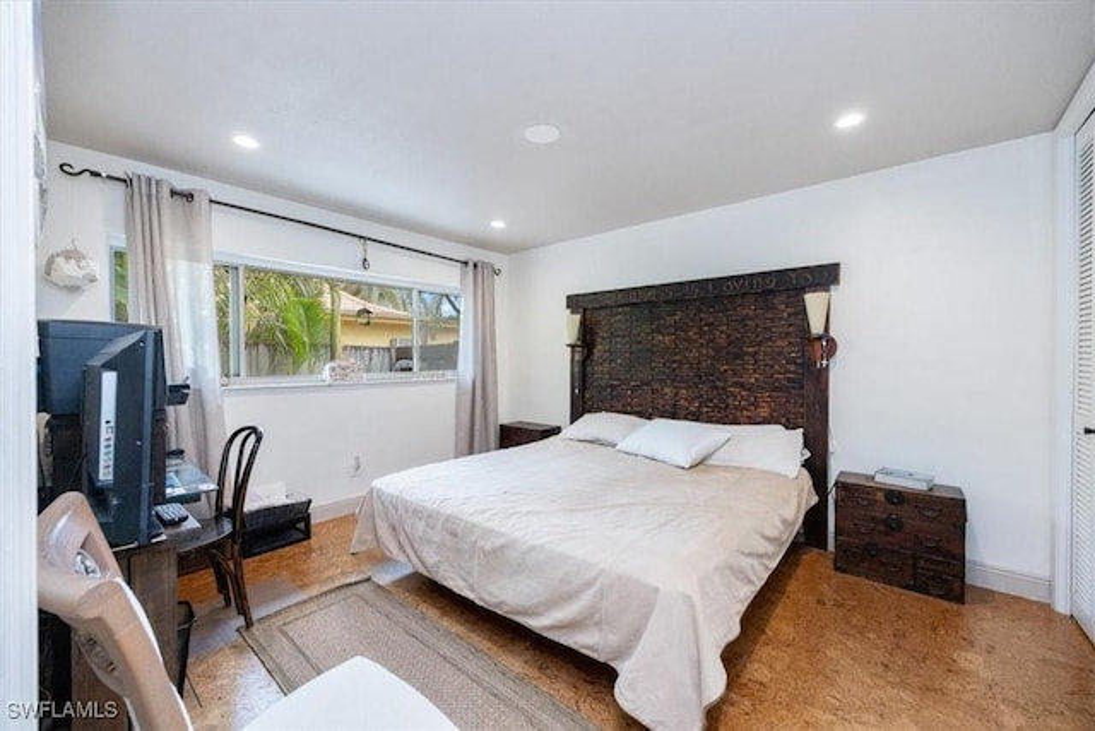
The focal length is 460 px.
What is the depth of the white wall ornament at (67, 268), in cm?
236.7
